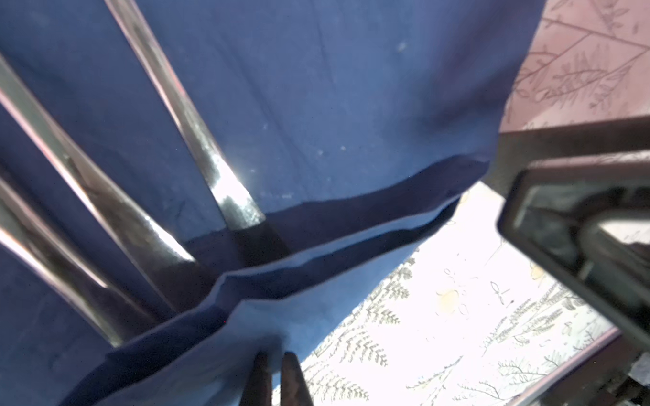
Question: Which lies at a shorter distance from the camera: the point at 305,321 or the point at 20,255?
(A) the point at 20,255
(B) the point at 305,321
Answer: (A)

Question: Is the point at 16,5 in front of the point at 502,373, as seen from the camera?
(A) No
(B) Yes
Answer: (B)

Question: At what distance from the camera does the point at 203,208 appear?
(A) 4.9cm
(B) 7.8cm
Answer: (B)

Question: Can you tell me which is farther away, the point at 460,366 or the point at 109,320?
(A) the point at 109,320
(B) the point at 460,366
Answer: (B)

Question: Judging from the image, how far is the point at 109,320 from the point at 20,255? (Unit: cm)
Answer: 2.5cm

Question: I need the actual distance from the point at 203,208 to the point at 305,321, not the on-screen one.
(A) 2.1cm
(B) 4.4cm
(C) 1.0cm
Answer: (B)

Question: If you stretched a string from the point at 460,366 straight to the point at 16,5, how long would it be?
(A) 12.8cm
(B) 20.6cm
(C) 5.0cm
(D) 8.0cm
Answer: (B)

